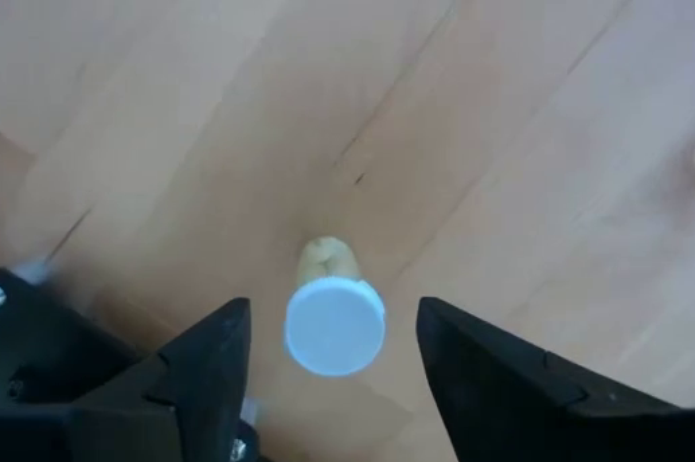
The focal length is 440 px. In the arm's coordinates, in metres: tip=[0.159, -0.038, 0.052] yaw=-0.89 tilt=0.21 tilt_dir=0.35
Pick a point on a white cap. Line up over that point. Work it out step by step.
White cap: pixel (335, 309)
Where the gripper would land: (329, 319)
Error right in the image ≈ 0.000 m
Error up in the image ≈ 0.004 m
Image right, in the arm's axes = (cos(yaw), sin(yaw)) = (cos(-0.89), sin(-0.89)) = (0.629, -0.777)
Image up, in the arm's axes = (-sin(yaw), cos(yaw)) = (0.777, 0.629)
Move = error right · image right + error up · image up = 0.000 · (0.629, -0.777) + 0.004 · (0.777, 0.629) = (0.003, 0.003) m
Target = tip + move = (0.159, -0.038) + (0.003, 0.003) = (0.162, -0.035) m
Length of the move = √(0.003² + 0.003²) = 0.004 m
Lined up before moving (within 0.02 m)? 0.004 < 0.02, so yes
